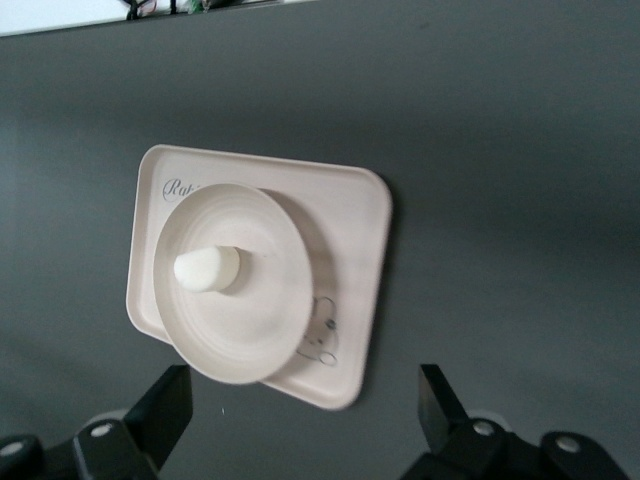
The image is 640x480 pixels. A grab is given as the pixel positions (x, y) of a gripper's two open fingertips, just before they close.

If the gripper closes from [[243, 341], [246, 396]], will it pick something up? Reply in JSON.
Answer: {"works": true}

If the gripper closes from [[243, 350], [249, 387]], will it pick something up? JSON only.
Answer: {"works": true}

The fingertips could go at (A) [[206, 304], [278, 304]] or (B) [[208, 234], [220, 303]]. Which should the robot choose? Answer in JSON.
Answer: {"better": "B", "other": "misses"}

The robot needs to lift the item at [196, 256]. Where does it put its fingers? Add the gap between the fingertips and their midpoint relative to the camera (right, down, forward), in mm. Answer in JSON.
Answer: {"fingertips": [[206, 237], [214, 301]], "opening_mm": 65, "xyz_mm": [-114, 28, 393]}

